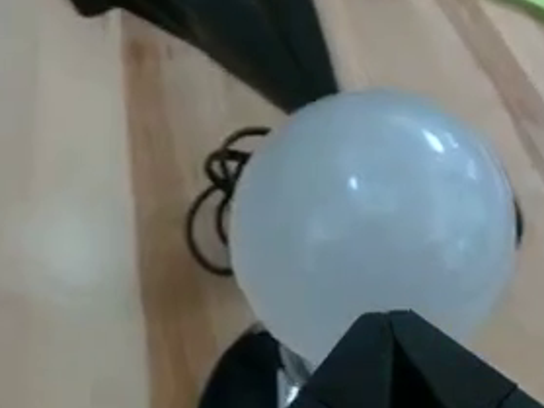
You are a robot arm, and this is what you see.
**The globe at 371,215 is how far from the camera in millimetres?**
Approximately 121 mm.

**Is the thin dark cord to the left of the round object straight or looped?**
Looped

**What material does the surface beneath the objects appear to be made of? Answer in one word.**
Wood

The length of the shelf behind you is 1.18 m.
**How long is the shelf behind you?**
1.18 m

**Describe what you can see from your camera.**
A pale, glossy, rounded object fills much of the view, with bright reflections on its surface. A dark, looped cord or wire lies beside it on a light brown wooden surface with darker streaks. Black angular parts, probably of the gripper, come in from the top and bottom, and a bit of green shows in the top right corner.

